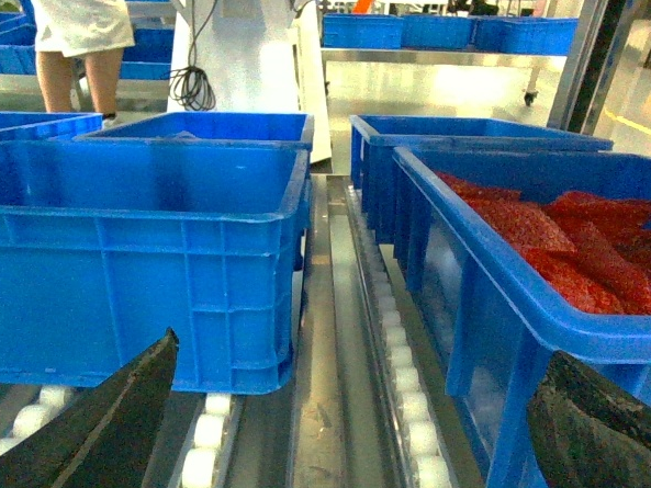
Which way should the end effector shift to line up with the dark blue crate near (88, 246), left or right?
Left.
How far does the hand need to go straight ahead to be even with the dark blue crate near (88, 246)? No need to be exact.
21 centimeters.
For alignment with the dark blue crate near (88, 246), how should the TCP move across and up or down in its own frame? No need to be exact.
Left by 18 centimeters, then down by 9 centimeters.
